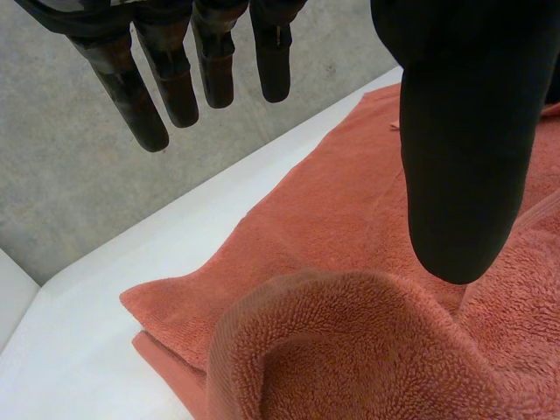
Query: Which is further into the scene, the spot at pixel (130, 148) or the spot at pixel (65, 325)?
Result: The spot at pixel (130, 148).
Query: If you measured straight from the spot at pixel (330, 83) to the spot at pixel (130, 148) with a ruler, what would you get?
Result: Approx. 0.467 m.
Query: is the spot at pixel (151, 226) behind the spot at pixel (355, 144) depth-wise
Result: Yes.
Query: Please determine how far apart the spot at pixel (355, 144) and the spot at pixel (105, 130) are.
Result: Approx. 0.486 m.
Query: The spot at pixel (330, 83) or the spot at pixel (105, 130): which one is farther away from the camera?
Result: The spot at pixel (330, 83).
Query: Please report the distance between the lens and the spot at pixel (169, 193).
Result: Approx. 0.741 m.
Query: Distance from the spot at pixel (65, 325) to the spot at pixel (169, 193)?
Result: Approx. 0.343 m.
